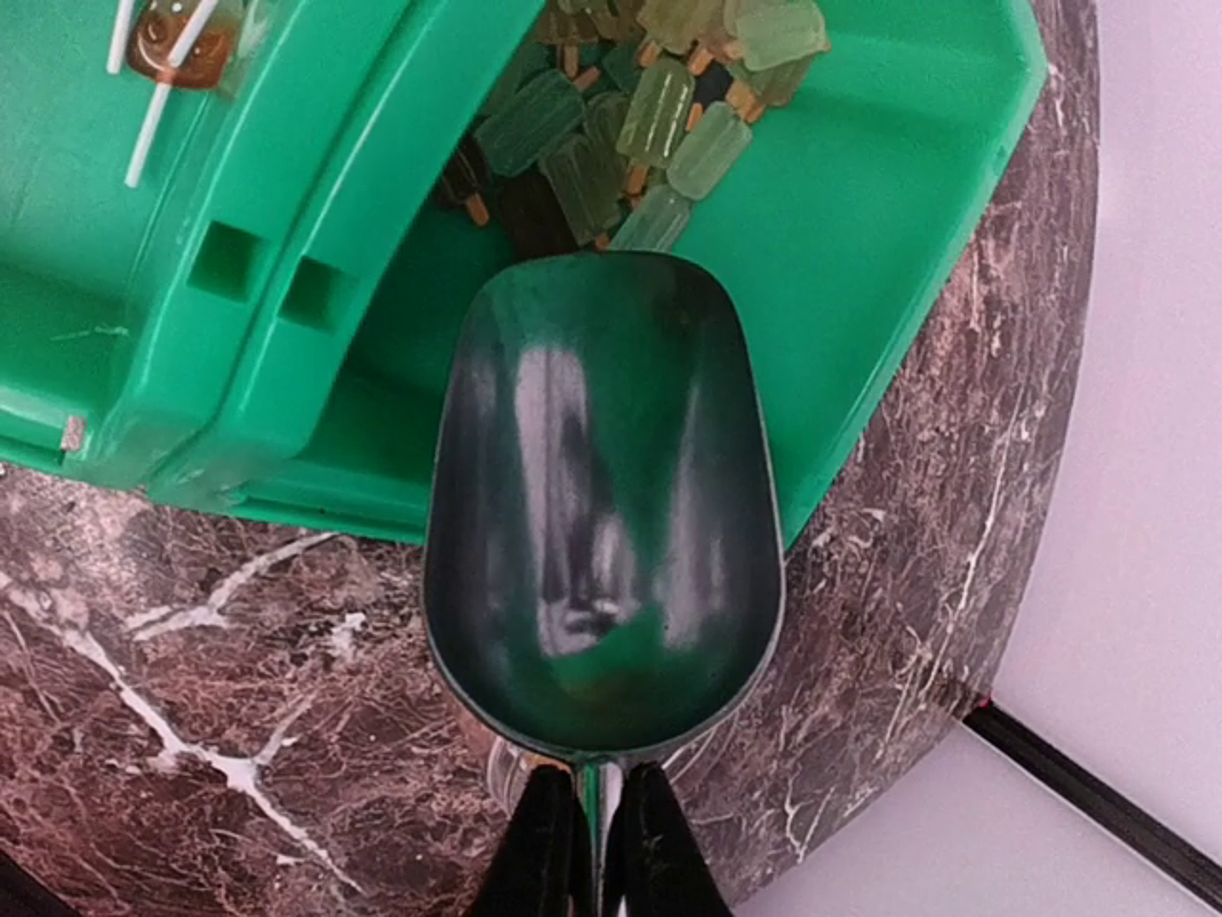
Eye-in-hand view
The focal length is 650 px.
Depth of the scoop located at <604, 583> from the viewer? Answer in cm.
10.0 cm
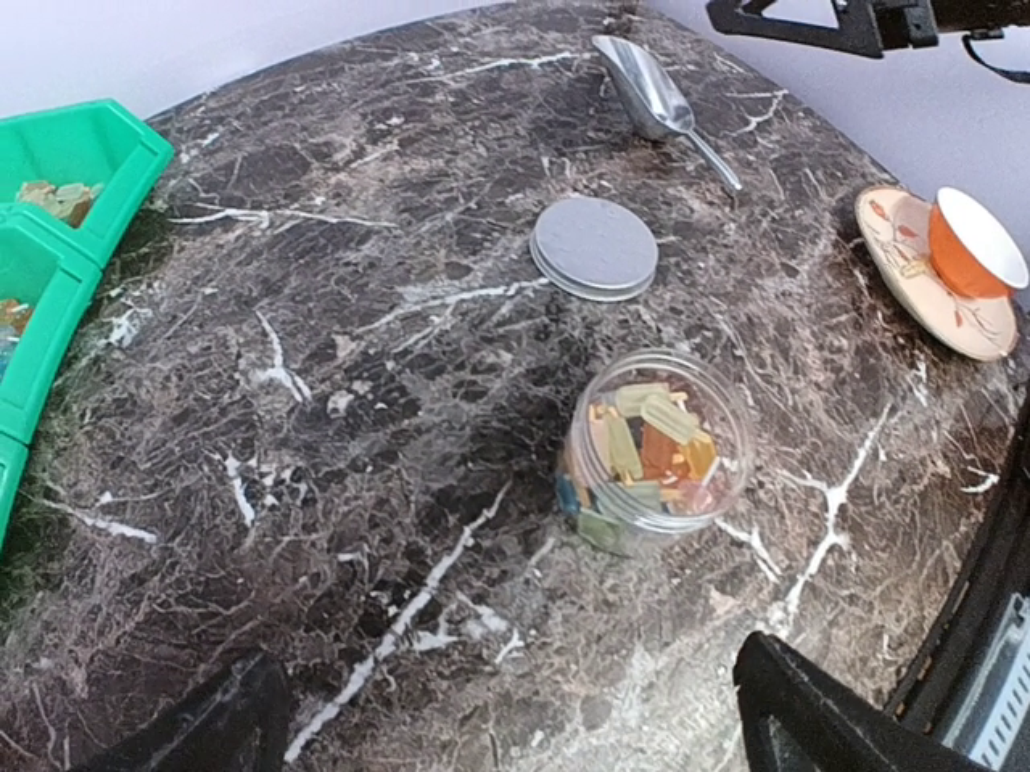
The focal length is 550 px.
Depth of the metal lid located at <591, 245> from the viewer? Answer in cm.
34.2 cm
